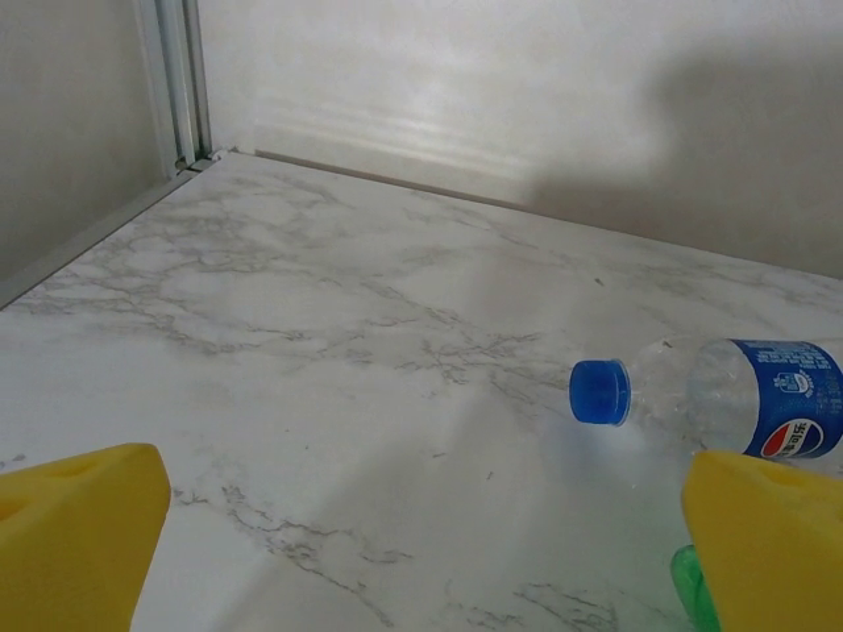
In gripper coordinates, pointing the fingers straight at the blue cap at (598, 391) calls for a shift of 8 cm to the right and 8 cm down.
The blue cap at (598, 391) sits 17 cm from the gripper's fingertips.
